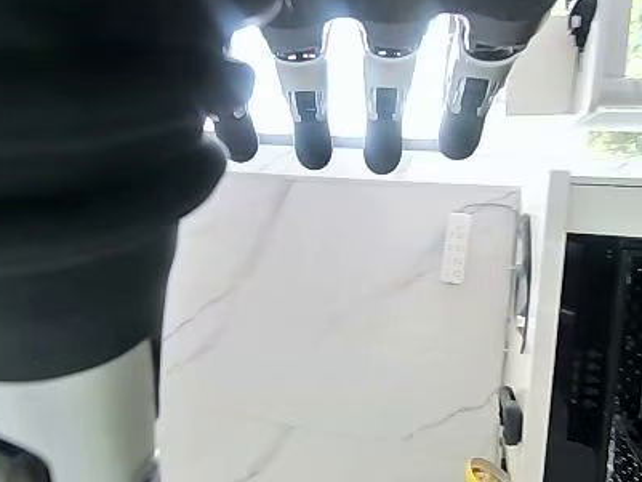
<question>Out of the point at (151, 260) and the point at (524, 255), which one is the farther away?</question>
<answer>the point at (524, 255)</answer>
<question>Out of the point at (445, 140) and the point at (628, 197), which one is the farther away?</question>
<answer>the point at (628, 197)</answer>
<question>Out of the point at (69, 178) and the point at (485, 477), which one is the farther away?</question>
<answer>the point at (485, 477)</answer>
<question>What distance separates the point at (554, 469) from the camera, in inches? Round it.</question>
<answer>around 39 inches</answer>
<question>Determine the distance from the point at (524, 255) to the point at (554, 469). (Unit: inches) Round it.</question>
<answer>around 17 inches</answer>
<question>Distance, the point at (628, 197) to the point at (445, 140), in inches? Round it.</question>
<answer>around 36 inches</answer>
